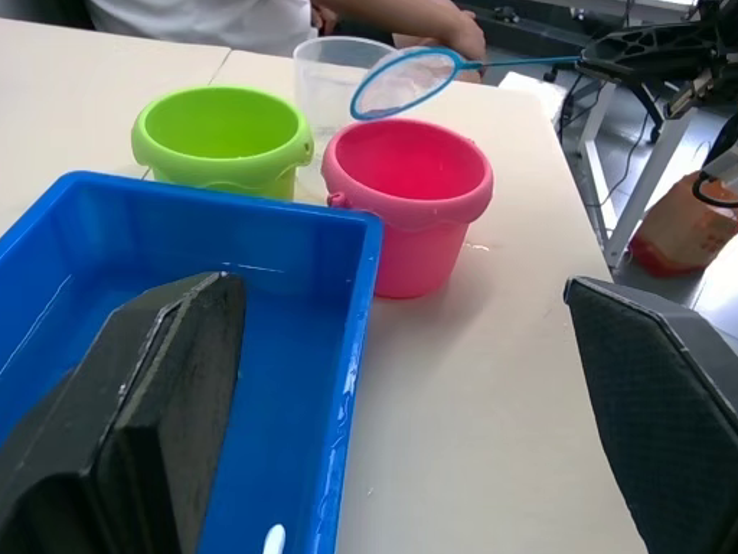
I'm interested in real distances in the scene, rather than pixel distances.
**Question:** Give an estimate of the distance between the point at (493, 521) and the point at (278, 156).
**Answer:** 25.7 cm

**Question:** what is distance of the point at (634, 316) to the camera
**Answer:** 7.5 cm

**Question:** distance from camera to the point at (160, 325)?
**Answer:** 7.0 cm

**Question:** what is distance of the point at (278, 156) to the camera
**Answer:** 38.0 cm

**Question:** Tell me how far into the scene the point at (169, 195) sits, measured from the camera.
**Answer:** 34.7 cm

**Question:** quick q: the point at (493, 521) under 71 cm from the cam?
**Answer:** yes

